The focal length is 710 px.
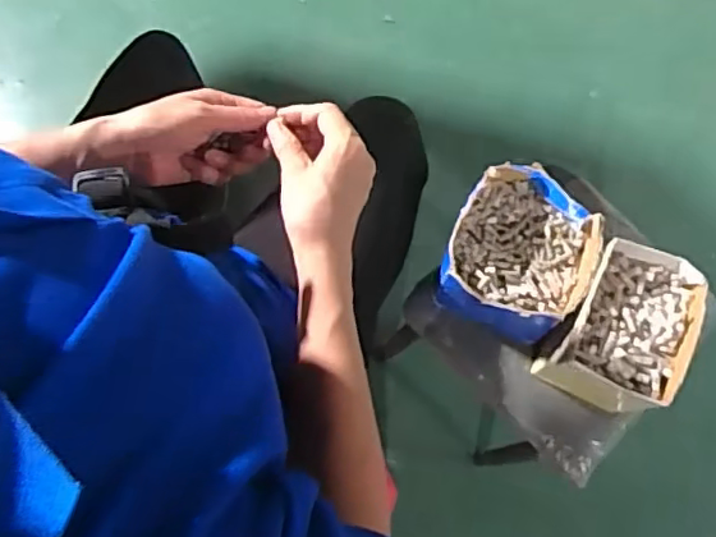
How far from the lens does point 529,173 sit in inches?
29.67

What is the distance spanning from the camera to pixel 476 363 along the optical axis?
0.806 metres

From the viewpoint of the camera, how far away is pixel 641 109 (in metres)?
1.318

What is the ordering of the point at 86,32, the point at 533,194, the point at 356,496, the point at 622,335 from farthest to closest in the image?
1. the point at 86,32
2. the point at 533,194
3. the point at 622,335
4. the point at 356,496

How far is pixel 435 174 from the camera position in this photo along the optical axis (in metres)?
1.292

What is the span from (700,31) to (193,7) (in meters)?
0.985

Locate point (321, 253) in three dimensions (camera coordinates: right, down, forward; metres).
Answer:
(-0.025, -0.010, 0.485)

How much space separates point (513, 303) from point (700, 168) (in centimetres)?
77.1

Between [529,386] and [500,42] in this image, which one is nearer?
[529,386]

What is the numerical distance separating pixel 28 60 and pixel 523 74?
36.35 inches

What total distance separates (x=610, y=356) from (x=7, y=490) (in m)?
0.598

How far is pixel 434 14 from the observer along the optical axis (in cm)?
139.5

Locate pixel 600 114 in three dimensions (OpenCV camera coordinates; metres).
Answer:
(0.445, -0.283, 1.312)

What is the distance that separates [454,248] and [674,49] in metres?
0.904

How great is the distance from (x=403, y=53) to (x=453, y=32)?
0.347 feet

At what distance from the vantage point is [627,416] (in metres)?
0.774

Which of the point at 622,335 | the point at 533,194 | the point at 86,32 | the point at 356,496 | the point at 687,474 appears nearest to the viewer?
the point at 356,496

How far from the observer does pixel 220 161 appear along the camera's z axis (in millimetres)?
534

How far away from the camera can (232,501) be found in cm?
25.2

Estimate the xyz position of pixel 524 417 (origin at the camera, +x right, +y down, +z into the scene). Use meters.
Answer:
(0.184, 0.164, 0.788)

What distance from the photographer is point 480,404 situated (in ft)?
3.839

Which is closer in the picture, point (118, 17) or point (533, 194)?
point (533, 194)

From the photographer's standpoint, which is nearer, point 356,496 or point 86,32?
point 356,496
